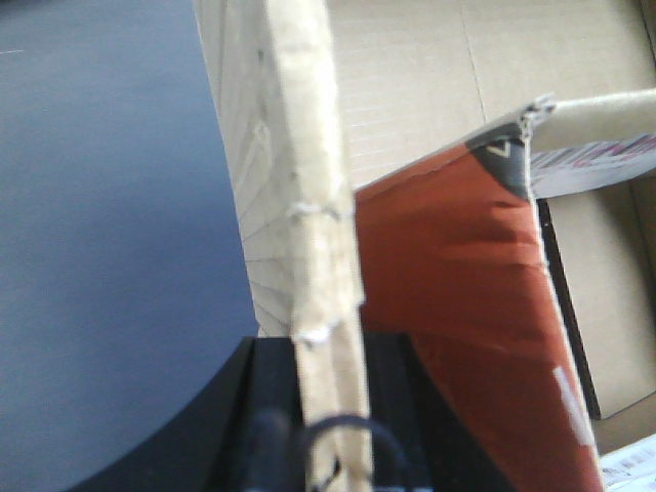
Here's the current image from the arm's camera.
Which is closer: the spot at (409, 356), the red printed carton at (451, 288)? The spot at (409, 356).
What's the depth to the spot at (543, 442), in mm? Approx. 137 mm.
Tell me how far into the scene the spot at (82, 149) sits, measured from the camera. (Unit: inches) Approx. 24.5 in.
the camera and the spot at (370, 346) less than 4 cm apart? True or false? False.
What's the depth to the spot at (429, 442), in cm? Approx. 8.0 cm.
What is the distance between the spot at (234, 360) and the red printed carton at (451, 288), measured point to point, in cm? Approx. 7.7 cm.
